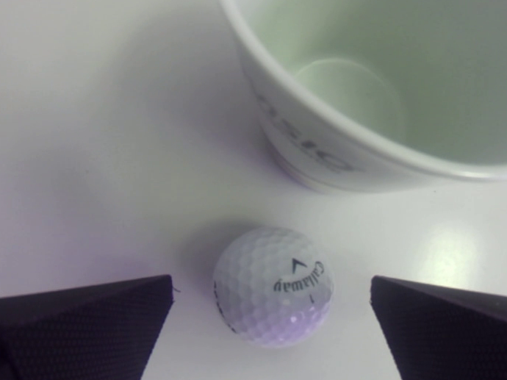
Input: What would you say the width of the white golf ball at (x=269, y=278) is?
Output: About 0.037m, judging by the image.
Input: Need to know the nearer one: the white golf ball at (x=269, y=278) or the table at (x=1, y=133).
Output: It looks like the white golf ball is nearer.
